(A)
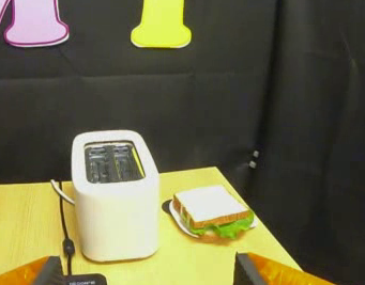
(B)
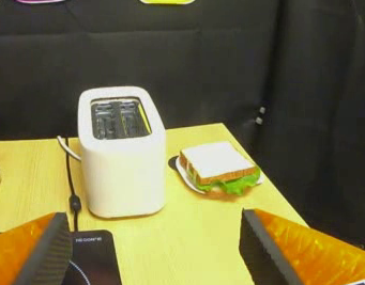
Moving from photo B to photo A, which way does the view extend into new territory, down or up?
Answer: up
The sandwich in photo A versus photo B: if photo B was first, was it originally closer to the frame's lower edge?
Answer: no
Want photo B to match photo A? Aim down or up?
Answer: up
